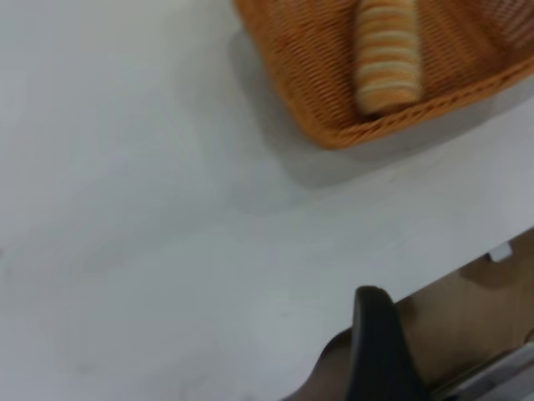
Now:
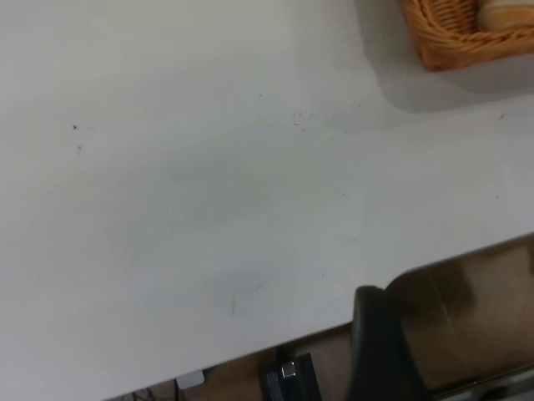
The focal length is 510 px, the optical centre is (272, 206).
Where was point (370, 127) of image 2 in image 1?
[281, 209]
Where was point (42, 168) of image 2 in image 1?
out of view
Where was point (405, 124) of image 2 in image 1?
[312, 201]
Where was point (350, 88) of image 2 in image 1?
[257, 175]
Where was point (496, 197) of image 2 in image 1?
[402, 256]
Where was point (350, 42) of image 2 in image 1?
[251, 130]
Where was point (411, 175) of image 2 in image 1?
[325, 248]
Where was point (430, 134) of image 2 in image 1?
[335, 207]
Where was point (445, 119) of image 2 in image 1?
[346, 190]
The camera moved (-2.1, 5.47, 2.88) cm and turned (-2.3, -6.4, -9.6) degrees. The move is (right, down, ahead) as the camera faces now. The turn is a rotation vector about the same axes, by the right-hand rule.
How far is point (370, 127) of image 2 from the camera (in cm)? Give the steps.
In image 1: (281, 209)
Lens distortion: small
With the camera's turn undone = (281, 209) rotated by (2.3, 6.4, 9.6) degrees = (339, 195)
Shift in y = 195 - 127 = 68 px
Pixels from centre = 195 - 206 = -11 px
Depth = (focal length * move down - pixels from centre * move ahead) / shift = (510 * 5.47 - (-11) * 2.88) / 68 = (2789.7 - (-31.68)) / 68 = 2821.38 / 68 = 41.5 cm
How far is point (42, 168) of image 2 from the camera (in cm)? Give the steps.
In image 1: out of view, so can't triangulate
Depth ~ 41.0 cm
